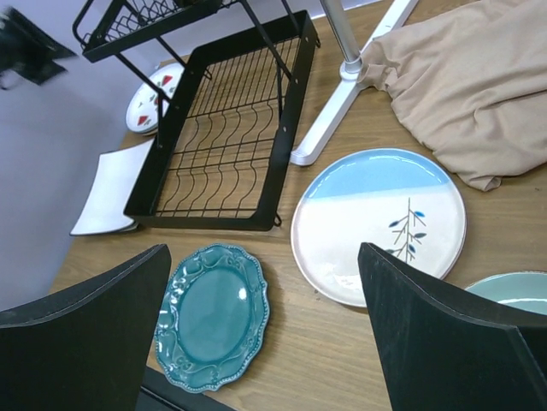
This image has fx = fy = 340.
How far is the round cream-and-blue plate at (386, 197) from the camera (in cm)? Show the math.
Real size ~ 20.8 cm
Edge pixels: (294, 253), (459, 193)
Size in pixels = sqrt((459 - 294)**2 + (253 - 193)**2) = 176 px
Distance = focal length * real size / size in pixels = 340 * 20.8 / 176 = 40.2 cm
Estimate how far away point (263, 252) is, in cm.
49.5
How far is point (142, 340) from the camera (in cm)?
11.7
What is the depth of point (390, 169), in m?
0.433
